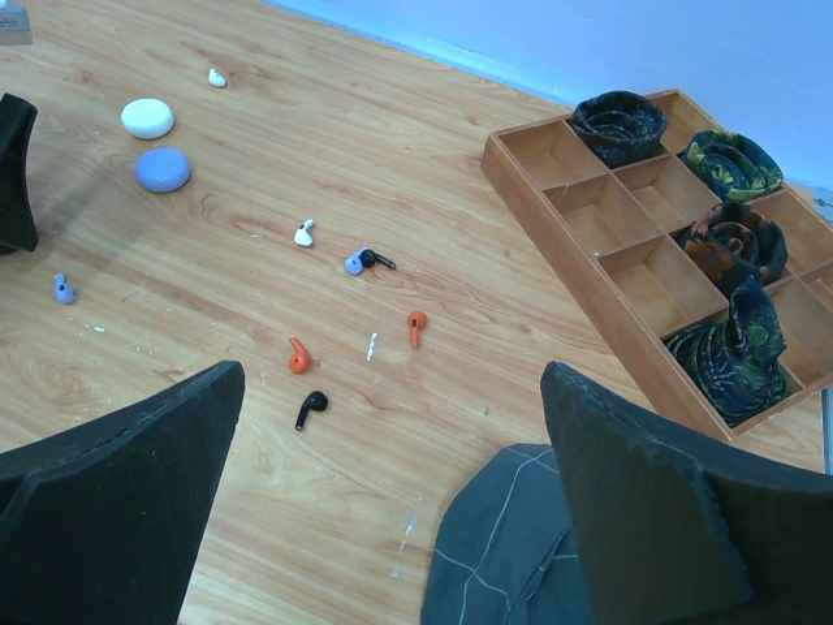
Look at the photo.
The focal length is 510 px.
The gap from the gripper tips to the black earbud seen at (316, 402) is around 25 centimeters.
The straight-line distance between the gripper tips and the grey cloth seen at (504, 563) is 21 centimeters.
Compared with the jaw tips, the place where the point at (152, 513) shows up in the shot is lower.
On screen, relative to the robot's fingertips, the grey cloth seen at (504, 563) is lower.
